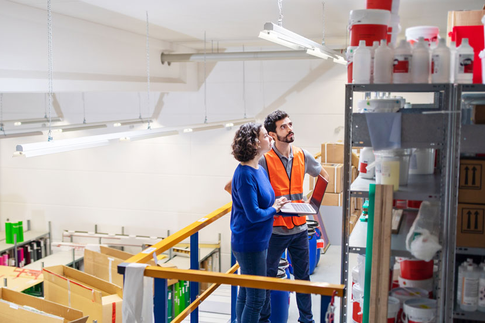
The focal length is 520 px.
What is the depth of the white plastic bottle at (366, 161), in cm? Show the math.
Opposite edges: (366, 147), (366, 178)
Actual size ≈ 19.5 cm
Size in the image = 178 - 147 = 31 px
Distance = focal length × actual size / size in the image = 520 × 19.5 / 31 = 327.1 cm
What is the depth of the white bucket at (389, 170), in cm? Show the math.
Opposite edges: (394, 149), (394, 190)
Actual size ≈ 22.2 cm
Size in the image = 190 - 149 = 41 px
Distance = focal length × actual size / size in the image = 520 × 22.2 / 41 = 281.6 cm
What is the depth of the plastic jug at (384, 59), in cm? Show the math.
Opposite edges: (384, 40), (382, 83)
Actual size ≈ 22.0 cm
Size in the image = √((384 - 382)² + (83 - 40)²) = 43 px
Distance = focal length × actual size / size in the image = 520 × 22.0 / 43 = 266.0 cm
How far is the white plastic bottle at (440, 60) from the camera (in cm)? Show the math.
Opposite edges: (441, 37), (440, 83)
Actual size ≈ 22.8 cm
Size in the image = √((441 - 440)² + (83 - 37)²) = 46 px
Distance = focal length × actual size / size in the image = 520 × 22.8 / 46 = 257.7 cm
